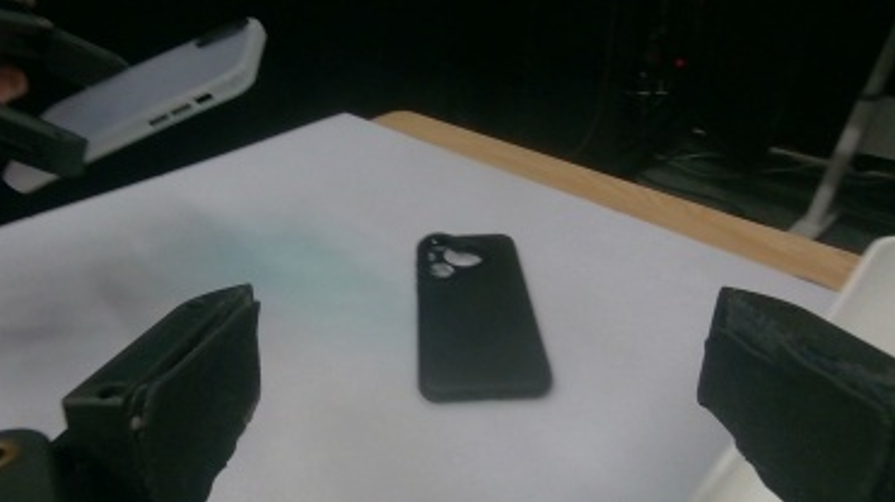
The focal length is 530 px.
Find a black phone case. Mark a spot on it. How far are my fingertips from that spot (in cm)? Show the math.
Where the fingertips would meet: at (467, 314), depth ≈ 11.2 cm
Black phone case: at (478, 314), depth ≈ 34.2 cm
Ahead = object depth - fingertip depth = 34.2 - 11.2 = 23.0 cm
Right of the fingertips ≈ 2.6 cm
Down from the fingertips ≈ 1.4 cm
Total distance = √(ahead² + right² + down²) = √(23.0² + 2.6² + 1.4²) = 23.2 cm
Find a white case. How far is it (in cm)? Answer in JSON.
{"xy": [155, 97], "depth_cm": 25.4}
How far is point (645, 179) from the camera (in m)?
1.852
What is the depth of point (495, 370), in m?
0.303
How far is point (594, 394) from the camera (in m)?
0.298
